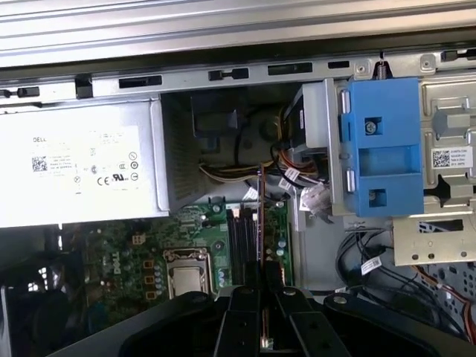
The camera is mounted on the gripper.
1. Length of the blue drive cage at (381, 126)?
~8 cm
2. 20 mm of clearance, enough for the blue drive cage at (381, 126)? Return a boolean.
false
